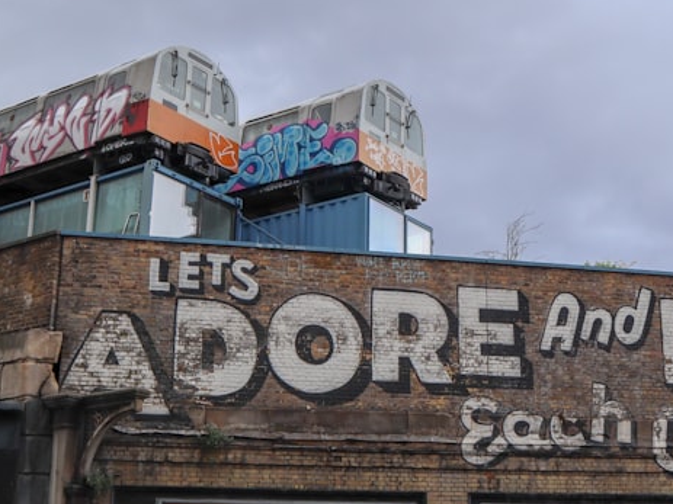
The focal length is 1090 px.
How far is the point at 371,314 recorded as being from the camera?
715 inches

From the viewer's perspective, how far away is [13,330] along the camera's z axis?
58.2 feet

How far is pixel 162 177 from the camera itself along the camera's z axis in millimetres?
22971

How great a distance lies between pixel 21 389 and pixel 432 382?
21.0ft

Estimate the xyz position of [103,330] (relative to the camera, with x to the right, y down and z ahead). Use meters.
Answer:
(-3.58, 1.23, 17.45)

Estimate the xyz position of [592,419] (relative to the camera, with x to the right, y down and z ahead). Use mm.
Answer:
(4360, 2859, 18218)

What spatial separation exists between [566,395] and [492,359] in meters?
1.43

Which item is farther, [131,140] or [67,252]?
[131,140]

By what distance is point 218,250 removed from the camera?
18.1 m

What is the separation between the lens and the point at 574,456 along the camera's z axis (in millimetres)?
17898

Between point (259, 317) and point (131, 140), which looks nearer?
point (259, 317)

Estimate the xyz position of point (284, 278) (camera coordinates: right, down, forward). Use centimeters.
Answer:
(-84, 44, 1815)

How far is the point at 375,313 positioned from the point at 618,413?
4.54 m

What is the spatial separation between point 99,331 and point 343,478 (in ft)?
14.5

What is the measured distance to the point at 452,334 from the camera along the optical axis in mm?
18270

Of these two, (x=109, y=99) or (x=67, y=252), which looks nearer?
(x=67, y=252)

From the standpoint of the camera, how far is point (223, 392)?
57.1 ft

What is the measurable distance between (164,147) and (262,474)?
29.1 feet

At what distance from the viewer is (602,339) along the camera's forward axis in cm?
1871

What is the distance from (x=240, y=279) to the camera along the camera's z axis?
1803cm

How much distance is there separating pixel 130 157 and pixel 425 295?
813 centimetres
